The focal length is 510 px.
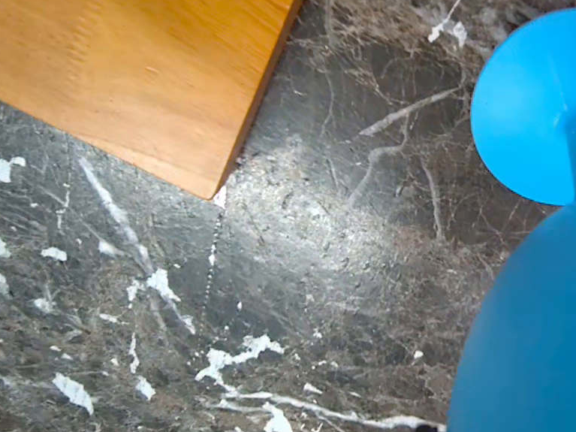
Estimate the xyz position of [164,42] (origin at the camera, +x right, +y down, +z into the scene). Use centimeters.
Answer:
(-4.0, -5.8, 19.4)

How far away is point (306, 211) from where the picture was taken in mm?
235

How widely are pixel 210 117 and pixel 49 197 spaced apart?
99 millimetres

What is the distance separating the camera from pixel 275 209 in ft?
0.782

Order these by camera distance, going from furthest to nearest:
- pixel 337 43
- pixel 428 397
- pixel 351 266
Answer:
pixel 428 397, pixel 351 266, pixel 337 43

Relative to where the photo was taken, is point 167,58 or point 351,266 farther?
point 351,266

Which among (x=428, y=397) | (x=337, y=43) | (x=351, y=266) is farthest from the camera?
(x=428, y=397)

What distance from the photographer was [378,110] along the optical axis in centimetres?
20.4

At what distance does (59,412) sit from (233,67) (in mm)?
225

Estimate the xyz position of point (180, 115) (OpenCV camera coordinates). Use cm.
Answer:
(-3.7, -3.6, 20.5)

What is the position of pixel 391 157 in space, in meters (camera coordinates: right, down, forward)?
(0.045, -0.023, 0.212)

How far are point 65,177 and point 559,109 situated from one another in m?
0.211

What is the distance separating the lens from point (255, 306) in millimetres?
267

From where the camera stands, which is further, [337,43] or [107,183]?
[107,183]

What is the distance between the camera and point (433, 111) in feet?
0.647

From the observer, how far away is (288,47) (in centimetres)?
20.3

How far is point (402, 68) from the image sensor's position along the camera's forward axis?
193 millimetres

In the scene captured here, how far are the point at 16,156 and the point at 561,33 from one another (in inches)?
9.04

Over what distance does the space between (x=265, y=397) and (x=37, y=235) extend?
13.1cm

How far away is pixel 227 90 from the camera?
19.6 centimetres

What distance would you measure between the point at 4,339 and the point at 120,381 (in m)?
0.058

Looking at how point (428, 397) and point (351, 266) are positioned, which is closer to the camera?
point (351, 266)

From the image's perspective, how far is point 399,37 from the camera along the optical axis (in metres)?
0.188
